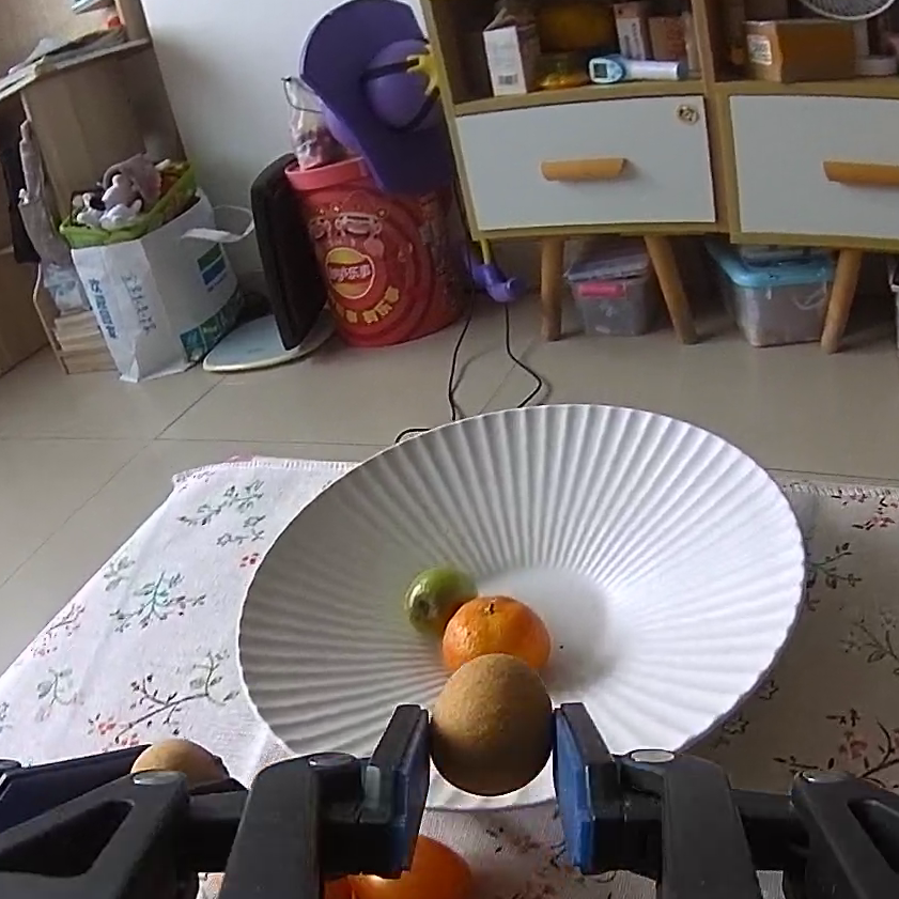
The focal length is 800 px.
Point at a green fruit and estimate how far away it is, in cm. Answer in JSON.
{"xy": [438, 591], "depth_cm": 29.2}
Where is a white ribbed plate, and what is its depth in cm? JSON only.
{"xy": [657, 553], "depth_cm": 30.7}
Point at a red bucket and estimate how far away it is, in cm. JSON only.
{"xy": [390, 254], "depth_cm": 126.1}
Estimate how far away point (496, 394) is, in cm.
114.3
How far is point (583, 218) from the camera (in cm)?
106.0
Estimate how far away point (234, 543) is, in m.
0.405
